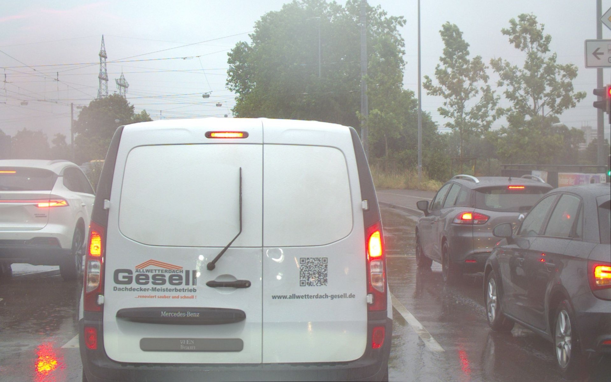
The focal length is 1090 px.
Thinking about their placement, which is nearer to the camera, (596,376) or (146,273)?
(146,273)

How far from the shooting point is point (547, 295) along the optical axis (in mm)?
7451

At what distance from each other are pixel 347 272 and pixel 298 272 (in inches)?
10.4

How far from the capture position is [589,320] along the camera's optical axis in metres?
7.47

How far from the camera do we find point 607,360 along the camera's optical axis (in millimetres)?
7252

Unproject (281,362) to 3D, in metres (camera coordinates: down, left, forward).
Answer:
(0.91, 0.12, 5.71)

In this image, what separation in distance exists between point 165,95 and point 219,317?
1.20m

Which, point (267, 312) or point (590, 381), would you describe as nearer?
point (267, 312)

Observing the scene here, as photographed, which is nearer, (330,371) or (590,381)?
(330,371)

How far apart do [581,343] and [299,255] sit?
2.82m

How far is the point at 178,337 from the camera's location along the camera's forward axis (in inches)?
225

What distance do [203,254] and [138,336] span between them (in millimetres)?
554

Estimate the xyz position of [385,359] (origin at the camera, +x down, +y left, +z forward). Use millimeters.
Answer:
(910, -436, 5807)

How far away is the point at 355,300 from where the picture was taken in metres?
5.82

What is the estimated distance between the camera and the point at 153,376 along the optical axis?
569cm

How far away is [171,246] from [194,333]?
1.55ft

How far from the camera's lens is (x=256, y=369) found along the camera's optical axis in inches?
226

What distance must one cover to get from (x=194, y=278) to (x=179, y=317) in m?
0.22

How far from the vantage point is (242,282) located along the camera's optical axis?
18.9ft

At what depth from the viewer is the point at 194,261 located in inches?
227

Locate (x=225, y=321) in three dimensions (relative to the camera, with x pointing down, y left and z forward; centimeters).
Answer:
(70, 41, 576)
